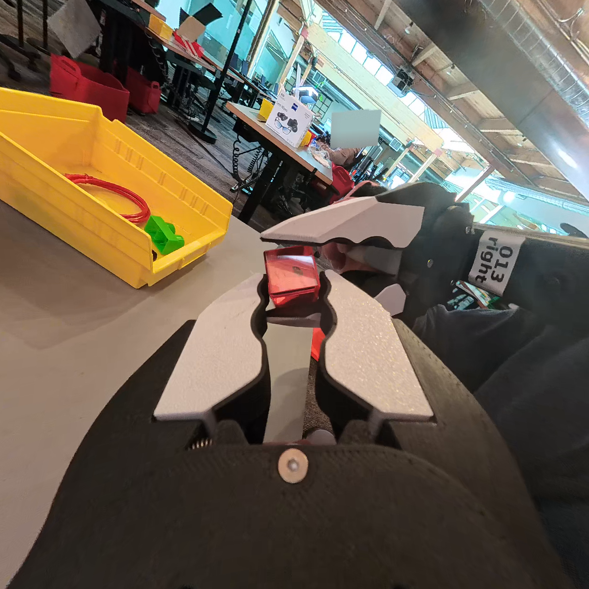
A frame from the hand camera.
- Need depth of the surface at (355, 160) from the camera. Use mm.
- Approx. 2835 mm
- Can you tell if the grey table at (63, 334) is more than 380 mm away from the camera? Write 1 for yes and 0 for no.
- 0
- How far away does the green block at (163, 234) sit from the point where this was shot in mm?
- Approx. 403 mm
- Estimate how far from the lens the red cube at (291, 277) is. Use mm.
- Approx. 119 mm
